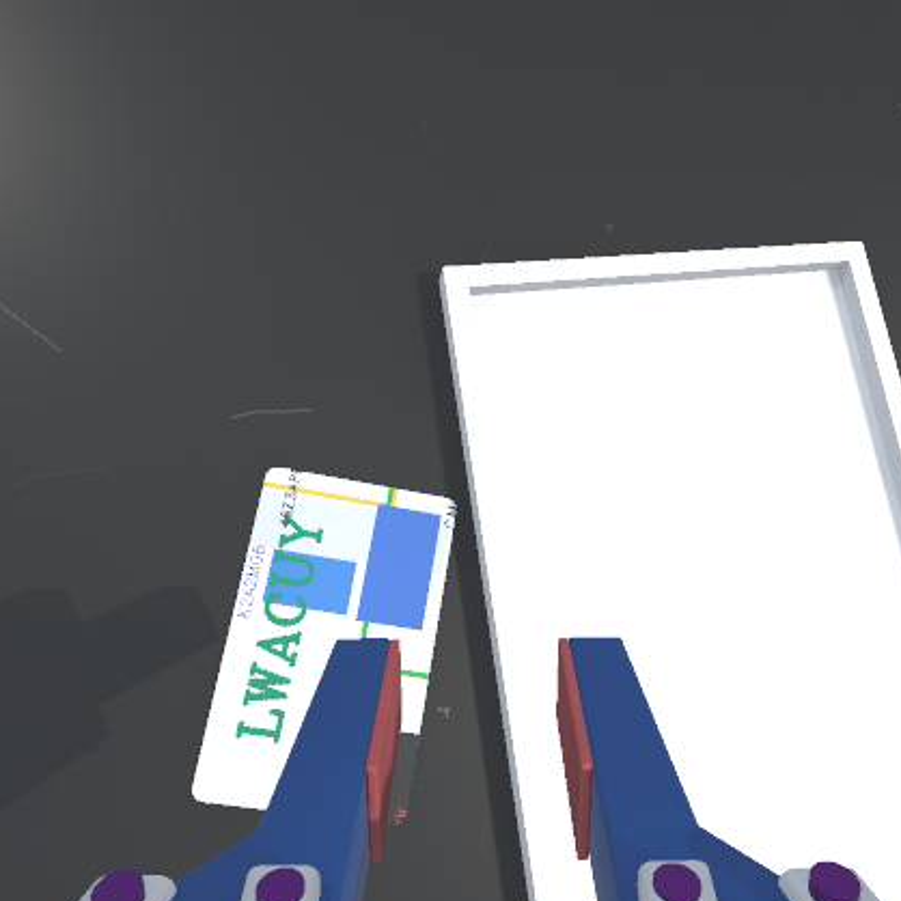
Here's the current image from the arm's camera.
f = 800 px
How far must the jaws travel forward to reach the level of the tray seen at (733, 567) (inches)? 4.2 in
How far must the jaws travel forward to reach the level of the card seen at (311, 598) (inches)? 3.4 in
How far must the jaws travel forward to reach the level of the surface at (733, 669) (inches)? 3.6 in
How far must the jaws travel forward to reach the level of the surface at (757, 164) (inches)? 7.2 in
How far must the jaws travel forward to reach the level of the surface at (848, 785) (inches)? 3.2 in
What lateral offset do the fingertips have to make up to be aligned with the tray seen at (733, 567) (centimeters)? right: 7.6 cm
